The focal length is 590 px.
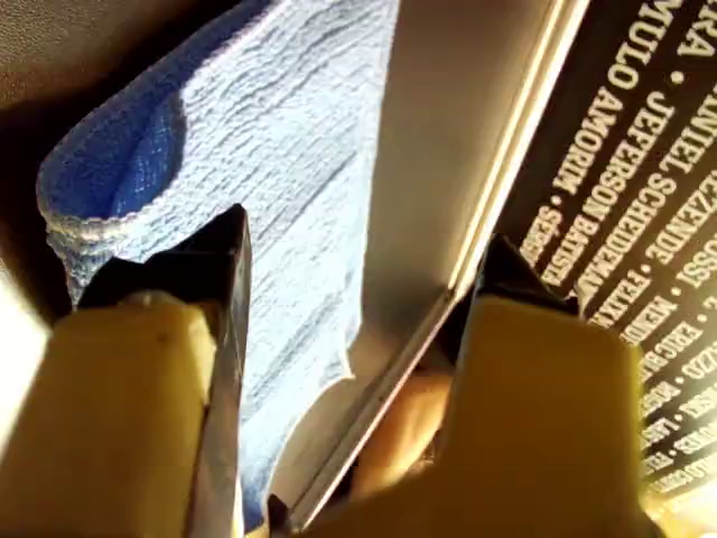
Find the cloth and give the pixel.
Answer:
(292, 147)

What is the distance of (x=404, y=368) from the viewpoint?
76.4 cm
